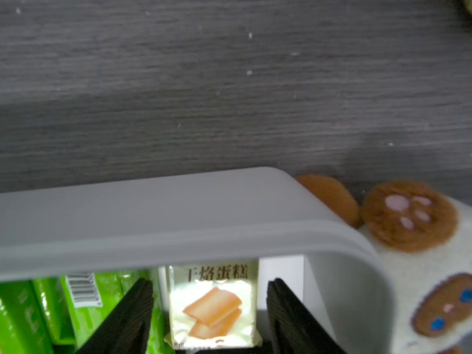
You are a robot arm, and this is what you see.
So how far away from us is the cream-yellow cookie packet at x=213, y=303 in this picture (cm)?
10.4 cm
Vertically, in the gripper's view, how far is the brown-and-white plush toy at x=429, y=272 from the jaws' center line (cm)?
up: 1.9 cm
Should the TCP slide left or right to align with the brown-and-white plush toy at x=429, y=272?
right
Can you tell how far the brown-and-white plush toy at x=429, y=272 is from the camera (cm)?
8.0 cm
Sideways and up-down adjustment to point the claw at the cream-yellow cookie packet at x=213, y=303 (cm)?
left: 0.2 cm, then down: 1.4 cm
